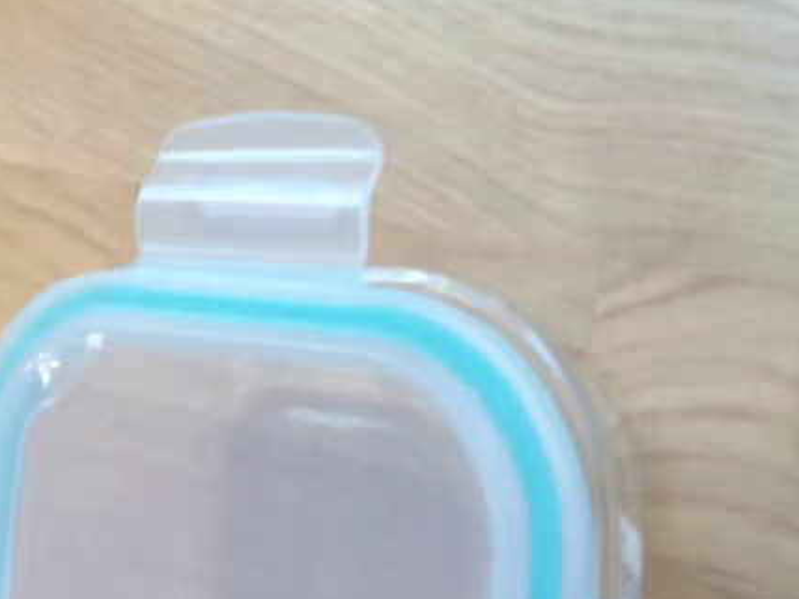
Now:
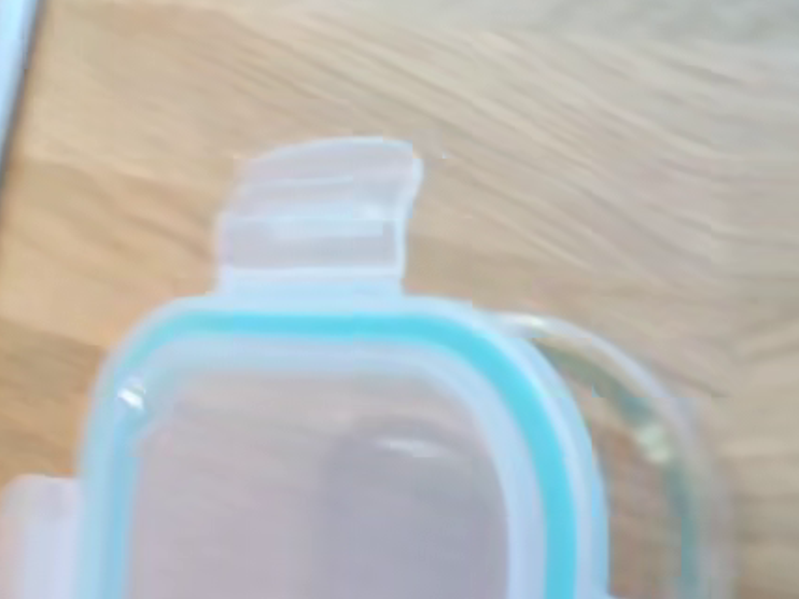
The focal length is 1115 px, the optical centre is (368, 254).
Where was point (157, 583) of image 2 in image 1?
[37, 577]
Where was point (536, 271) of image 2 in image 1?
[403, 237]
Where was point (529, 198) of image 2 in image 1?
[395, 163]
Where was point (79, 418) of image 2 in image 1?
out of view
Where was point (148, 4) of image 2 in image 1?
out of view
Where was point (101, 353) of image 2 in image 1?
out of view
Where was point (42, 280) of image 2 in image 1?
out of view
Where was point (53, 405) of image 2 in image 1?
out of view
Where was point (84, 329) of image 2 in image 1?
out of view
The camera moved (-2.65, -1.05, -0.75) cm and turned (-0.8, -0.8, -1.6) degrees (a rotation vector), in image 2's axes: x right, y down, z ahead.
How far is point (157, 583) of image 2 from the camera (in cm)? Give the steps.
In image 1: (37, 577)
Lens distortion: small
Without the rotation = (37, 577) rotated by (0.8, 0.8, 1.6) degrees = (47, 550)
Disparity in x = 47 - 157 = -110 px
Pixels from centre = 47 - 368 = -321 px
Depth = (focal length · move right - pixels from centre · move ahead) / disparity = (1115 · (-2.65) - (-321) · (-0.75)) / (-110) = (-2954.75 - 240.75) / (-110) = -3195.5 / (-110) = 29.1 cm
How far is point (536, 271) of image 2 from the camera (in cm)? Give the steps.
In image 1: (403, 237)
Lens distortion: small
Without the rotation = (403, 237) rotated by (0.8, 0.8, 1.6) degrees = (419, 223)
Disparity in x = 419 - 536 = -117 px
Pixels from centre = 419 - 368 = 51 px
Depth = (focal length · move right - pixels from centre · move ahead) / disparity = (1115 · (-2.65) - 51 · (-0.75)) / (-117) = (-2954.75 - (-38.25)) / (-117) = -2916.5 / (-117) = 24.9 cm
